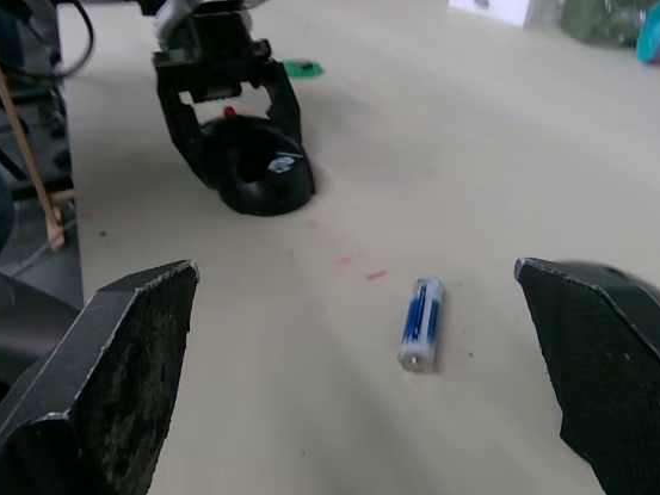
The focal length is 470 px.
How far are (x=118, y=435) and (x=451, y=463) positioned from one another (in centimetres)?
12.8

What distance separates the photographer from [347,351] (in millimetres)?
196

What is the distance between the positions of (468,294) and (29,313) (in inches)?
14.77

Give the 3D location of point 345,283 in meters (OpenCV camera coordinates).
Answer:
(0.007, 0.017, 0.229)

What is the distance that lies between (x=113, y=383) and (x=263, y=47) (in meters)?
0.296

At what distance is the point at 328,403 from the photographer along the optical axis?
0.576 ft

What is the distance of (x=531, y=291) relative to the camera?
3.97 inches

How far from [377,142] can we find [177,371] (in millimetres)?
292

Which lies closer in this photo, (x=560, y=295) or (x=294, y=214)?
(x=560, y=295)

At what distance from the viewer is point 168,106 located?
283 millimetres

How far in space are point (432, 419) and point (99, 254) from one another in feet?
0.589

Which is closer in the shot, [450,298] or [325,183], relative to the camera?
[450,298]

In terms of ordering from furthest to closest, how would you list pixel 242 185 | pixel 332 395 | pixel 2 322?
pixel 2 322
pixel 242 185
pixel 332 395

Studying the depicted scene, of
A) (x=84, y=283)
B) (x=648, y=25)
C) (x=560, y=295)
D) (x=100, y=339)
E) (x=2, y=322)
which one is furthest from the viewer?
(x=648, y=25)

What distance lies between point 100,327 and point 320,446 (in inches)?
4.61

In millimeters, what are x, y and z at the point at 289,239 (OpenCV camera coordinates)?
(-22, -5, 256)

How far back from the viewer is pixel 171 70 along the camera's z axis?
0.280 m

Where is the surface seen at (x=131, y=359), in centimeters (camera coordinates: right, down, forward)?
(-2.9, 1.6, 6.7)

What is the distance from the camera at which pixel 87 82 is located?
432mm

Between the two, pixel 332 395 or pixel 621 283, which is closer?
pixel 621 283

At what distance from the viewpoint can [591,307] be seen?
77 millimetres

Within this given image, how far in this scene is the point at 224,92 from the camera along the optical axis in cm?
32.0

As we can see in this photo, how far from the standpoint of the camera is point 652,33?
1.785 feet
